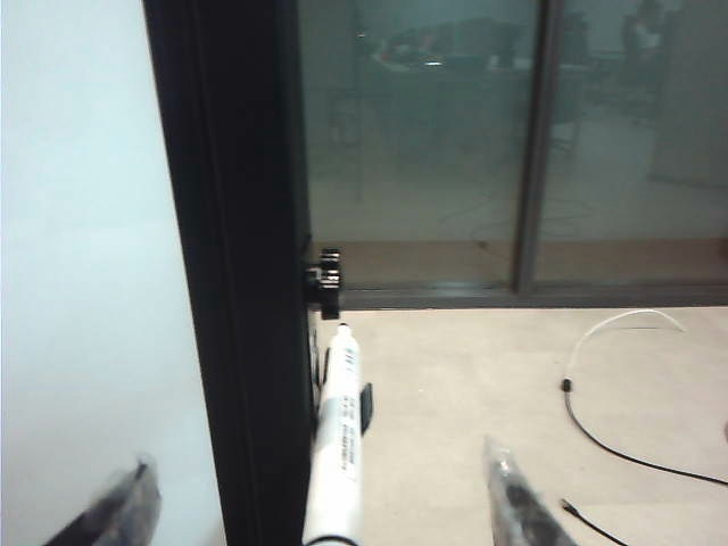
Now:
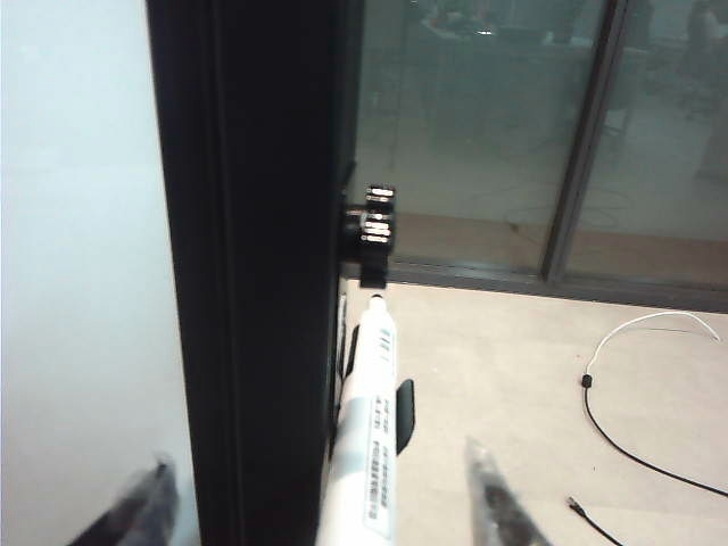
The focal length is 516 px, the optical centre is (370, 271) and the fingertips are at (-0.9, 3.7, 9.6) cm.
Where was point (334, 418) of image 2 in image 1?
[315, 414]
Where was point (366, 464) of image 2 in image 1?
[339, 439]
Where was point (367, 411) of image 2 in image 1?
[338, 406]
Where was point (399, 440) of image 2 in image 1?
[365, 424]
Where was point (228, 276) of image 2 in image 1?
[233, 318]
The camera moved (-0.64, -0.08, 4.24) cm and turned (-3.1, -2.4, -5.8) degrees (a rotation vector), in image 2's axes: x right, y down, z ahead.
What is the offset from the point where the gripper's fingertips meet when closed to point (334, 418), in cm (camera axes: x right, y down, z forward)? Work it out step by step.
In image 1: (315, 414)
Lens distortion: small
Without the rotation = (315, 414) rotated by (3.1, 2.4, 5.8) degrees = (325, 379)
Shift in y = 379 − 418 = -39 px
Pixels from centre = 379 − 271 = 108 px
Depth = (focal length × move down − pixels from centre × move ahead) / shift = (516 × (-0.08) − 108 × 4.24) / (-39) = (-41.28 − 457.92) / (-39) = -499.2 / (-39) = 12.8 cm
Right of the camera = (x − centre x) × depth / focal length = (334 − 370) × 12.8 / 516 = -0.9 cm
Down from the camera = (y − centre y) × depth / focal length = (418 − 271) × 12.8 / 516 = 3.6 cm
Offset = (right, down, depth) − fingertips = (-0.9, 3.6, 12.8) − (-0.9, 3.7, 9.6) = (0.0, -0.1, 3.2) cm
Is that point where the fingertips would close? no
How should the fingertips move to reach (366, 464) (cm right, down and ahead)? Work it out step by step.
In image 1: (339, 439)
Lens distortion: small
Without the rotation = (339, 439) rotated by (3.1, 2.4, 5.8) degrees = (346, 406)
Shift in y = 406 − 464 = -58 px
Pixels from centre = 406 − 271 = 135 px
Depth = (focal length × move down − pixels from centre × move ahead) / shift = (516 × (-0.08) − 135 × 4.24) / (-58) = (-41.28 − 572.4) / (-58) = -613.68 / (-58) = 10.6 cm
Right of the camera = (x − centre x) × depth / focal length = (366 − 370) × 10.6 / 516 = -0.1 cm
Down from the camera = (y − centre y) × depth / focal length = (464 − 271) × 10.6 / 516 = 4.0 cm
Offset = (right, down, depth) − fingertips = (-0.1, 4.0, 10.6) − (-0.9, 3.7, 9.6) = (0.8, 0.3, 1.0) cm
Is that point where the fingertips would close? maybe
